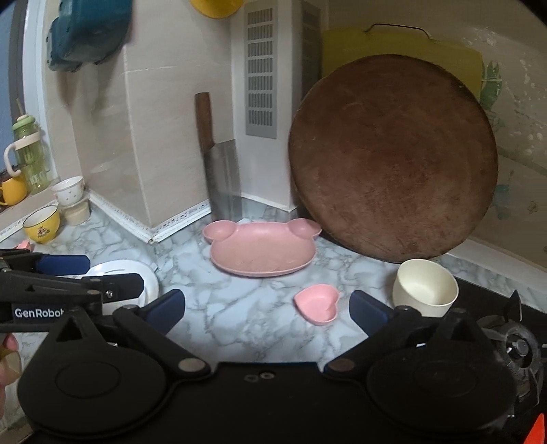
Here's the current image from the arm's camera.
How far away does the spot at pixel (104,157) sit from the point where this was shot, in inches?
Approx. 17.8 in.
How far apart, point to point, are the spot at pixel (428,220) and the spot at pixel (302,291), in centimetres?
Approx. 25.0 cm.
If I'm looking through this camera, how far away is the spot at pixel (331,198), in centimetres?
Approx. 45.8 cm.
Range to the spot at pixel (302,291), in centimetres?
Approx. 38.2 cm.
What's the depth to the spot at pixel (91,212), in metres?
Approx. 0.657 m.
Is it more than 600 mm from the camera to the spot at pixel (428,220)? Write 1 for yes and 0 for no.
0
